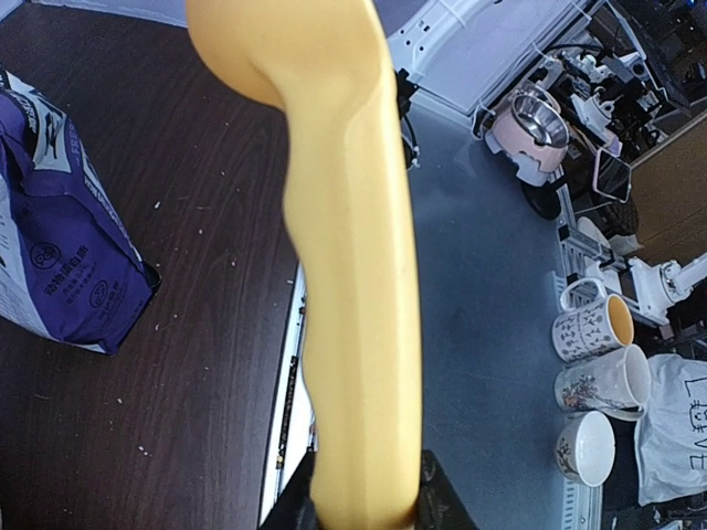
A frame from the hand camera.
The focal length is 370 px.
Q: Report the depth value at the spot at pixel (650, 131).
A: 2827 mm
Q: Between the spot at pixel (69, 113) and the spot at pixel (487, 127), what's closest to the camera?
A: the spot at pixel (69, 113)
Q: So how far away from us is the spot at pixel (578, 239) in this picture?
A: 680 mm
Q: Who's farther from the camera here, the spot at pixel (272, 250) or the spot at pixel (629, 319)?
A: the spot at pixel (629, 319)
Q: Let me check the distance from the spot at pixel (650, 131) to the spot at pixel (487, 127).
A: 3612 mm
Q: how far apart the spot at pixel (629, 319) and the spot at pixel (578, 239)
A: 239 mm
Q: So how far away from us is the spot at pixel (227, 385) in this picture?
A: 350 mm
